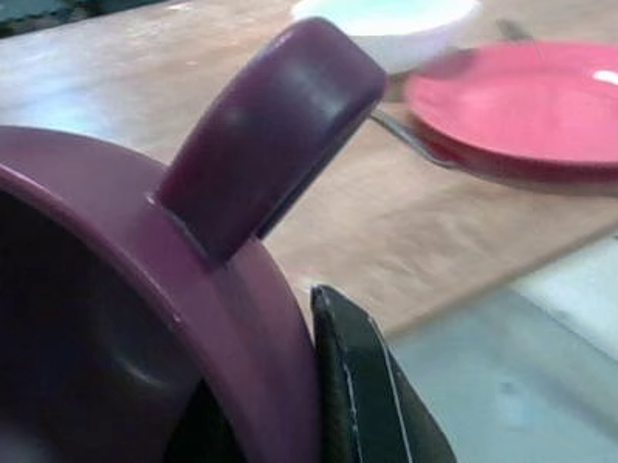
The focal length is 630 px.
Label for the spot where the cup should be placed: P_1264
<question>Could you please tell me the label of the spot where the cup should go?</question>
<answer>P_1264</answer>
<question>How far is the thick handle at (271, 138) from me, looking through this camera (centimeters)?</question>
<answer>approximately 7.0 centimeters</answer>
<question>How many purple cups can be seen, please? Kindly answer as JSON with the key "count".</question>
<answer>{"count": 1}</answer>
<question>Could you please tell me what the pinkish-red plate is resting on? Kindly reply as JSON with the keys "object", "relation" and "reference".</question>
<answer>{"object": "pinkish-red plate", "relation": "on", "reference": "wooden surface"}</answer>
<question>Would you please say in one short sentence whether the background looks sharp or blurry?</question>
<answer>The background looks blurry.</answer>
